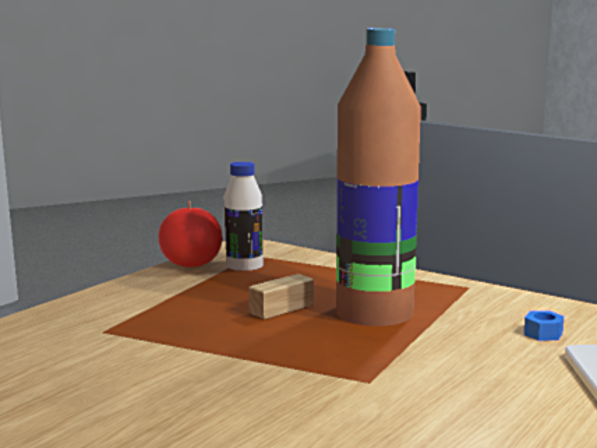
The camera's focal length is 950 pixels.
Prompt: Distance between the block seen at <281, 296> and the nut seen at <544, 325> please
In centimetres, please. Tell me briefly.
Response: Around 29.0 cm, point to point.

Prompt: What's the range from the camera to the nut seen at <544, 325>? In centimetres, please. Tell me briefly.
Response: 97.1 cm from the camera.

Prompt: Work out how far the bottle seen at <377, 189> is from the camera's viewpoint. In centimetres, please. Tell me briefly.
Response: Looks like 98.5 cm.

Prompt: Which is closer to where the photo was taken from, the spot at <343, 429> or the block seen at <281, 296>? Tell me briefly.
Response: The spot at <343, 429> is the nearer one.

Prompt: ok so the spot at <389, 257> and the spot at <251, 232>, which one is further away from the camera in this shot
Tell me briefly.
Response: The spot at <251, 232>, it's more distant.

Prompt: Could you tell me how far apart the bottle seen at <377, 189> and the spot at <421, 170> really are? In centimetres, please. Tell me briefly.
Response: Around 59.7 cm, point to point.

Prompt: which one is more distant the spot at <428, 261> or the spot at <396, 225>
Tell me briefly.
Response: The spot at <428, 261> is more distant.

